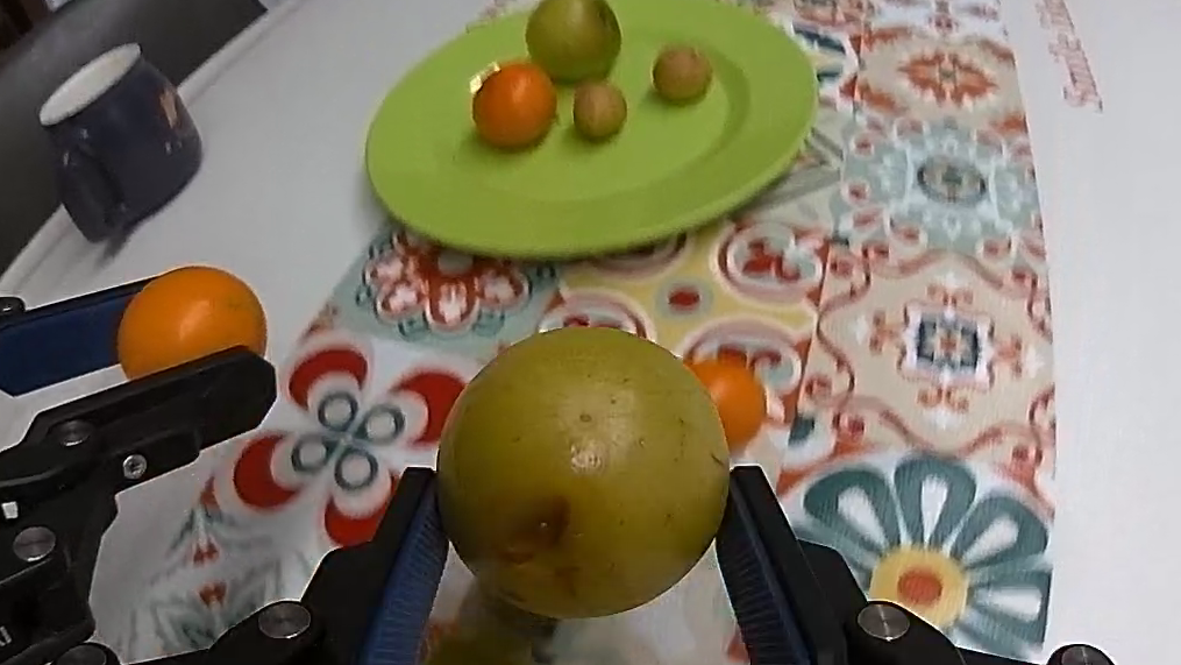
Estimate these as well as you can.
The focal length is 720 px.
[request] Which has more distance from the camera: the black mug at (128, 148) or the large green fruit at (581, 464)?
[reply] The black mug.
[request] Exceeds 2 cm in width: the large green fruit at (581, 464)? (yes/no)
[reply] Yes.
